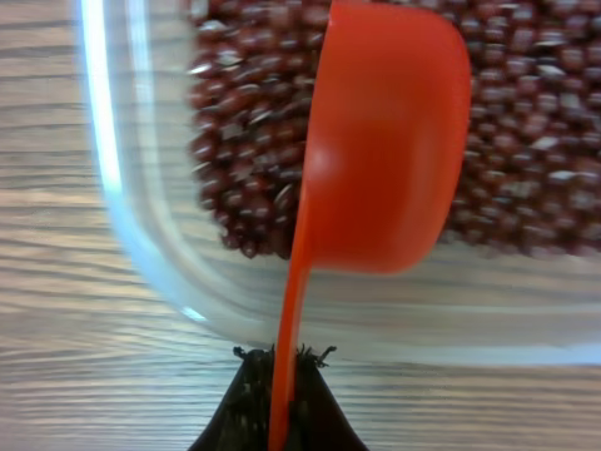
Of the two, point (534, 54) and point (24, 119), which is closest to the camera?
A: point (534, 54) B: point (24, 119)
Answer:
A
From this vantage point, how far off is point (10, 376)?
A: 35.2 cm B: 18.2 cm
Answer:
B
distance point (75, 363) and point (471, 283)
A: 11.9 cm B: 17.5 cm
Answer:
B
